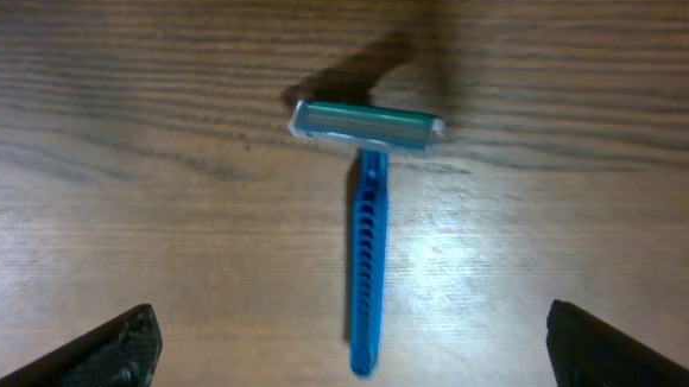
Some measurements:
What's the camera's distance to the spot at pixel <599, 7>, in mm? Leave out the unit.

108

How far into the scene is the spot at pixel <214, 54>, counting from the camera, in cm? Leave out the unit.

11.1

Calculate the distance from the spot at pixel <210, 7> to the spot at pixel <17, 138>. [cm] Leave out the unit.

7.7

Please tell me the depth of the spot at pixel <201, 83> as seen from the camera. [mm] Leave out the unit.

115

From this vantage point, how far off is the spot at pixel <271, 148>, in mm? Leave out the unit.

125

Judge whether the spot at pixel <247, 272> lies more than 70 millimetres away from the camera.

Yes.

